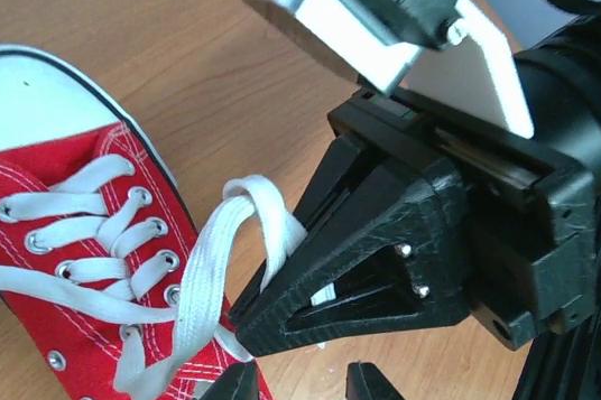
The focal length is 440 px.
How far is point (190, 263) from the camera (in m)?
0.128
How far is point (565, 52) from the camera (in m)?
0.145
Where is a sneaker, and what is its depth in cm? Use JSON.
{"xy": [70, 221], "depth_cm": 16.7}
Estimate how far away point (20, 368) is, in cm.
18.3
